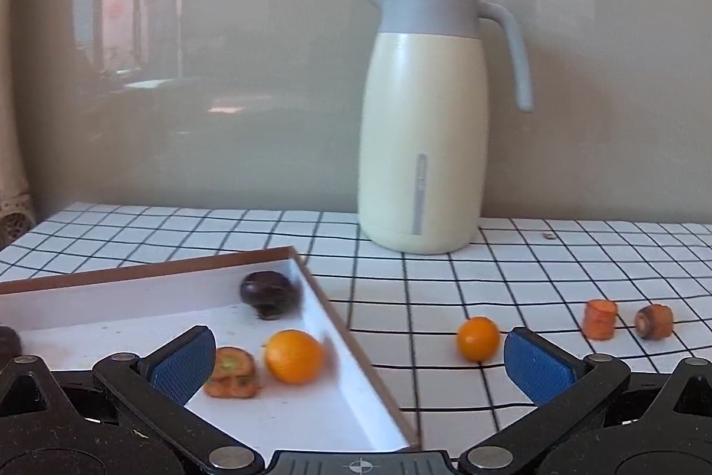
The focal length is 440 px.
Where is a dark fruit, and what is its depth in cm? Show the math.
Location: (268, 291)
Endpoints: (249, 274), (285, 311)
Size in pixels = sqrt((285 - 249)^2 + (311 - 274)^2) = 52 px
Real size ≈ 4.0 cm
Depth = focal length * real size / size in pixels = 440 * 4.0 / 52 = 33.8 cm
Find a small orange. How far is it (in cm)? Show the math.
Location: (294, 356)
Endpoints: (265, 345), (320, 368)
Size in pixels = sqrt((320 - 265)^2 + (368 - 345)^2) = 60 px
Real size ≈ 3.7 cm
Depth = focal length * real size / size in pixels = 440 * 3.7 / 60 = 27.1 cm
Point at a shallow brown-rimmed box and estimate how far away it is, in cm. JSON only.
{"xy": [71, 321], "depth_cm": 29.4}
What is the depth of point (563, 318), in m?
0.342
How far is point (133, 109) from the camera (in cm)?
53.7
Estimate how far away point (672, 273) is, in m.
0.406
